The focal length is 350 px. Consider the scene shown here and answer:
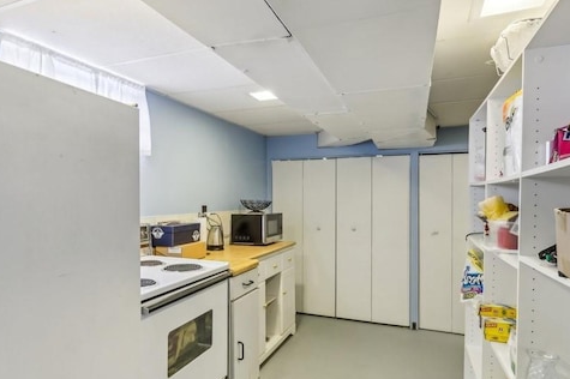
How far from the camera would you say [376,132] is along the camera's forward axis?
128 inches

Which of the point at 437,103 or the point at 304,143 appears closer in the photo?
the point at 437,103

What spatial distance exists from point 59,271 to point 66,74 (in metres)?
1.49

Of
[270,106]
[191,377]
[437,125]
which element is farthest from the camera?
[437,125]

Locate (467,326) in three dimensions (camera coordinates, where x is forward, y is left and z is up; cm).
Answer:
(242, -119, -91)

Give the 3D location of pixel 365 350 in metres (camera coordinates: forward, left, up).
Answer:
(3.37, -0.74, -1.52)

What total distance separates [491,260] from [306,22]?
138 centimetres

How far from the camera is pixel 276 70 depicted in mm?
1743

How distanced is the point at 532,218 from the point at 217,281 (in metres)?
1.47

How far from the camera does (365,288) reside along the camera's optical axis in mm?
4142

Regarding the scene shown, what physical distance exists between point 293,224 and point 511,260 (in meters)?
3.13

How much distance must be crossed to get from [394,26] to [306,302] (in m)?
3.57

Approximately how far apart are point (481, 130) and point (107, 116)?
2.12 meters

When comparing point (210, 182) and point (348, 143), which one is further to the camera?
point (348, 143)

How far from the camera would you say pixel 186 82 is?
98.2 inches

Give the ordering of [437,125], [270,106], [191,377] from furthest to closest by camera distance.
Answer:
[437,125] > [270,106] > [191,377]

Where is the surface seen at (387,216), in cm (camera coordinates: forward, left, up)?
(411, -113, -31)

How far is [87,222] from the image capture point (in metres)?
1.11

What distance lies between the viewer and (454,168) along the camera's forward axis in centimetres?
393

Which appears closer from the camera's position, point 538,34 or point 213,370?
point 538,34

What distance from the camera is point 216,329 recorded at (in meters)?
1.97

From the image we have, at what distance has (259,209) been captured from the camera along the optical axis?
3798mm

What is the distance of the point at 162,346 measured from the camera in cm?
149
